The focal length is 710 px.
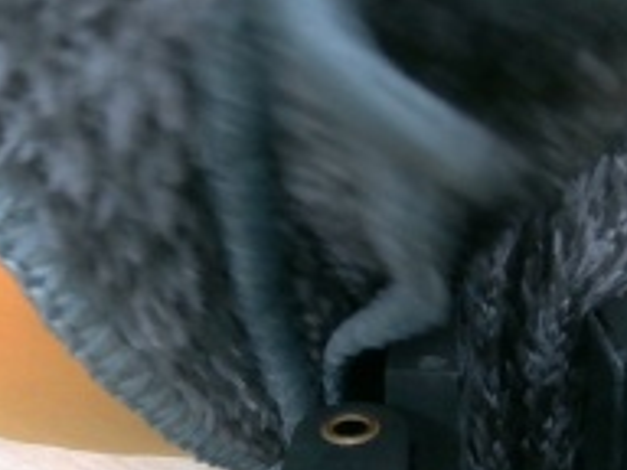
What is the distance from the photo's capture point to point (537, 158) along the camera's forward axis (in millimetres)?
80

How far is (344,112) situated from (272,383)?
3.8 centimetres

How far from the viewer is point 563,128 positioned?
0.078 metres

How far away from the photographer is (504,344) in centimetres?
8.5

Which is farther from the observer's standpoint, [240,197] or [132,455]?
[132,455]

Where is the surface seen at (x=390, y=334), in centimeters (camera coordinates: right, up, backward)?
(0.9, -1.2, -8.6)

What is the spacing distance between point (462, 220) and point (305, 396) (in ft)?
0.103

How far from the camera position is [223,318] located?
91mm

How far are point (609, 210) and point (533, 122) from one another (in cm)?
1.4

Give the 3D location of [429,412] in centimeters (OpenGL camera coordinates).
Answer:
(1.2, -1.8, -7.2)

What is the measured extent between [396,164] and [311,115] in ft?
0.035

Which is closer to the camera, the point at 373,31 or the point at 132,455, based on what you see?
the point at 373,31

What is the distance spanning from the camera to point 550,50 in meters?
0.074

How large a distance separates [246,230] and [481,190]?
2.8 centimetres

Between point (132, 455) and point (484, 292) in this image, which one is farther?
point (132, 455)

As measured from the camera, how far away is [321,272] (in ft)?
0.292

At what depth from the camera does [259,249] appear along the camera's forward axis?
86 mm

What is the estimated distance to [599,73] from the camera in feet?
0.246

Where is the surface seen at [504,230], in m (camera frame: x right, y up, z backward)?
(0.023, 0.001, -0.084)

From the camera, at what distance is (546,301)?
82mm
